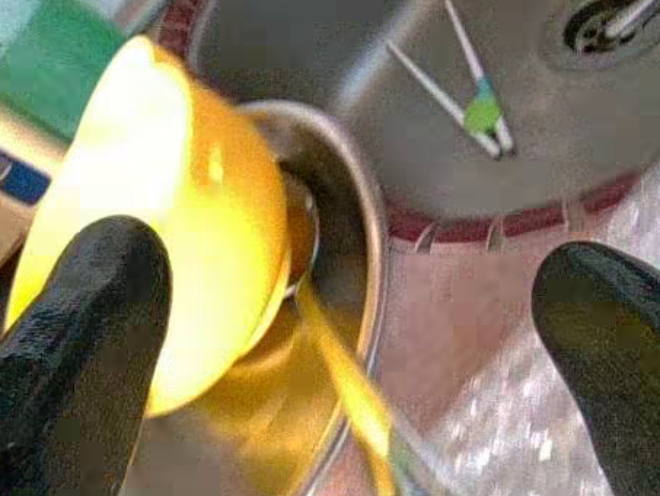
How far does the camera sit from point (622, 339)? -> That's 8.0 cm.
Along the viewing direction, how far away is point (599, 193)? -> Maybe 14.9 cm.
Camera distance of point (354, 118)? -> About 44.2 cm from the camera.
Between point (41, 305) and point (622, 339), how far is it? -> About 7.6 cm, straight-line.
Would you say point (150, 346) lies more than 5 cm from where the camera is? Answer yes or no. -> Yes
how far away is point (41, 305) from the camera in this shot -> I'd estimate 7.4 cm.
